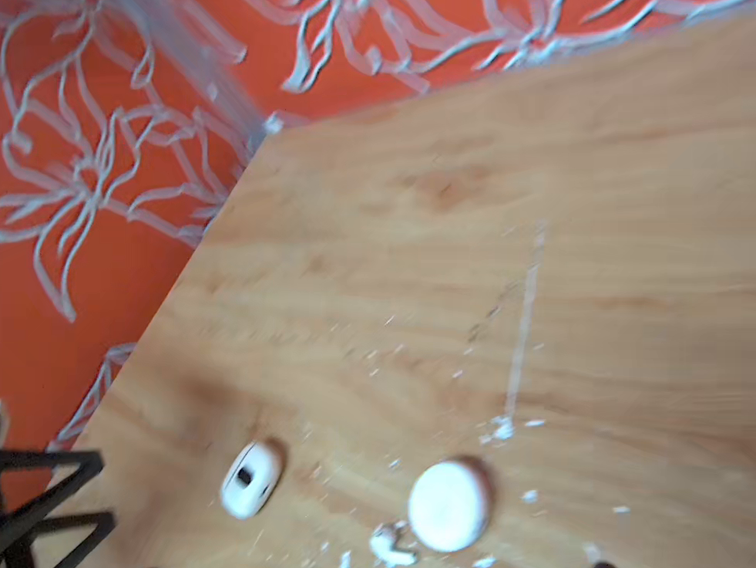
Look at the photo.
1. Given that the white charging case at (x=254, y=473) won't move, must the white disc go left or right to reach it?
Left.
2. Does the white disc have a width smaller than 0.93 inches?
No.
